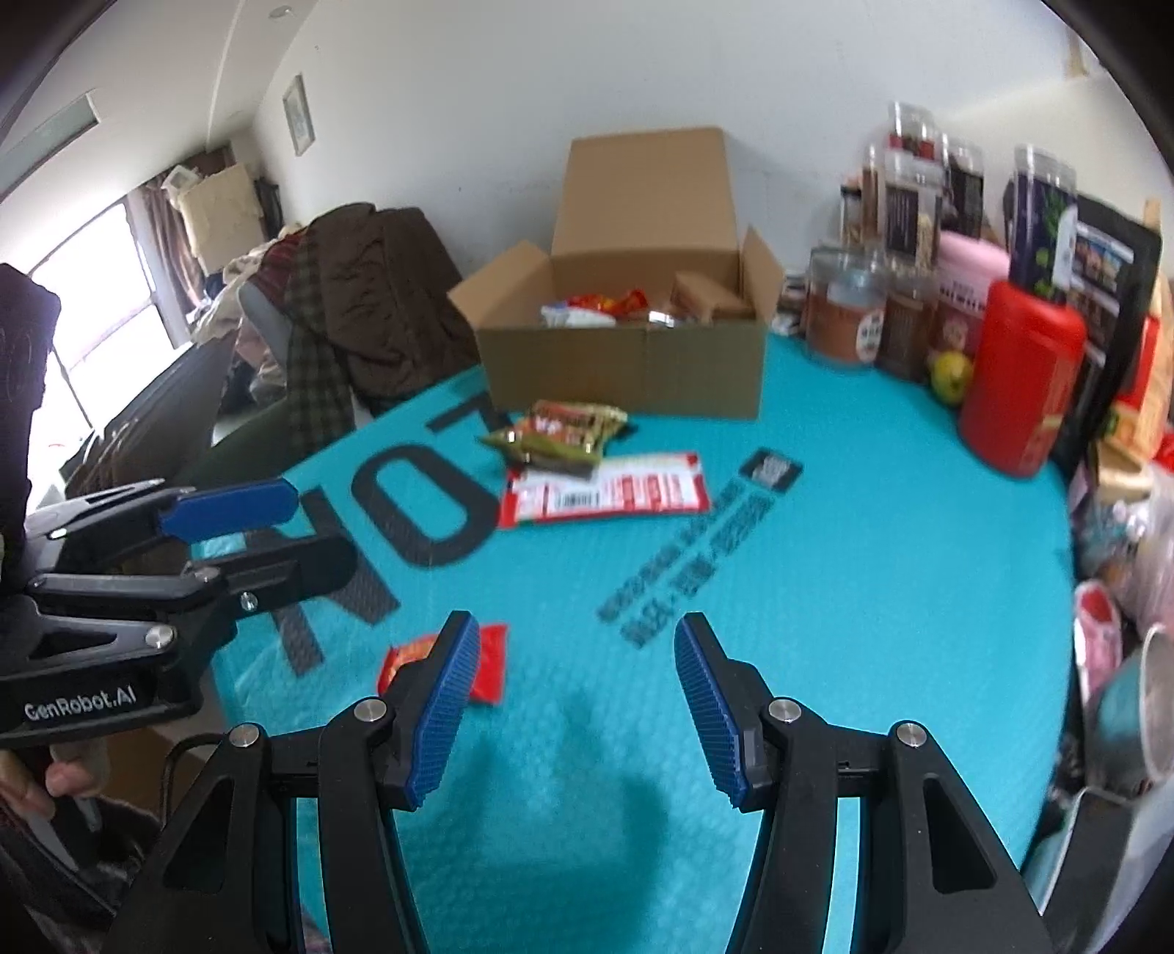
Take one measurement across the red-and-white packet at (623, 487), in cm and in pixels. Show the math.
Physical size ≈ 13.7 cm
Opposite edges: (502, 497), (703, 481)
Apparent size = √((703 − 502)² + (497 − 481)²) = 202 px
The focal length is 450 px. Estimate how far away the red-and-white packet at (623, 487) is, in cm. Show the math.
Depth = focal length × physical size ÷ apparent size = 450 × 13.7 ÷ 202 = 30.5 cm
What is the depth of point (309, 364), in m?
0.724
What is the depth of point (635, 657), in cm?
21.8
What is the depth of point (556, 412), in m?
0.319
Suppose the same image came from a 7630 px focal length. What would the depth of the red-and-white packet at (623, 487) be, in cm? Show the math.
Depth = focal length × physical size ÷ apparent size = 7630 × 13.7 ÷ 202 = 517.5 cm
